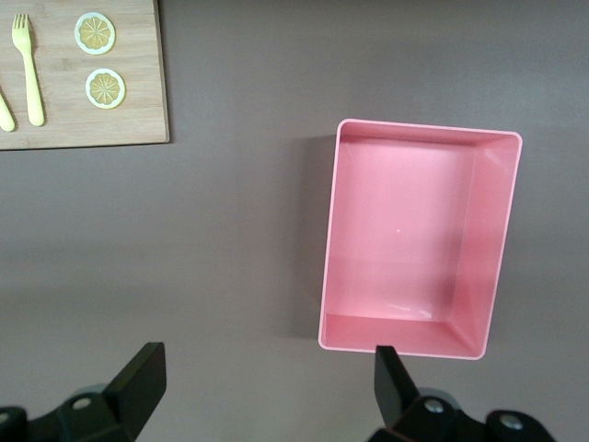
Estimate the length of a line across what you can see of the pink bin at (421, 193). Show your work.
True span ≈ 25.2 cm
Edge pixels: (328, 232), (503, 248)
Span in pixels = sqrt((503 - 328)^2 + (248 - 232)^2) = 176 px
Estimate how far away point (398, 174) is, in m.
0.569
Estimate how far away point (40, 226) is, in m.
0.592
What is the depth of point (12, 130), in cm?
55.7
